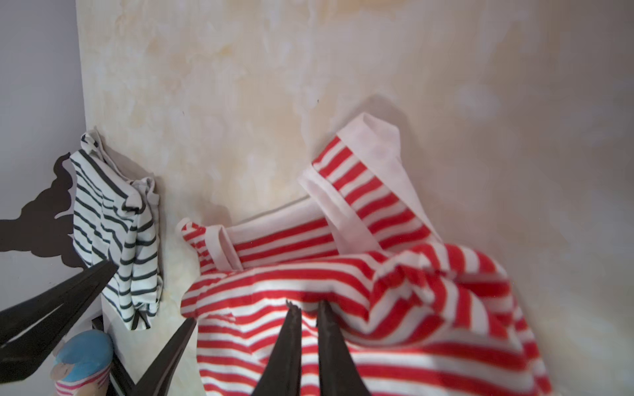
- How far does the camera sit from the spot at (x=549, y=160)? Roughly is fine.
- 0.08 metres
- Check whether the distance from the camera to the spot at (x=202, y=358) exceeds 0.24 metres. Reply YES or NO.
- NO
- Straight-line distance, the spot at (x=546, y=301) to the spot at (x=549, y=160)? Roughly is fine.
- 0.05 metres
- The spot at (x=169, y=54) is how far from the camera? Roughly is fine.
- 0.20 metres
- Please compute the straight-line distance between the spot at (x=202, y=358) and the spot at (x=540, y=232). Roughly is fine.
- 0.21 metres
